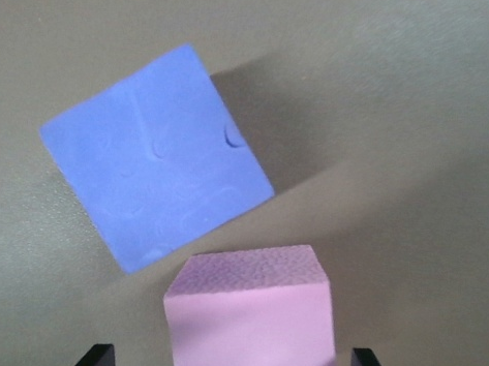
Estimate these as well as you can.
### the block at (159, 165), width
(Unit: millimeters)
58 millimeters

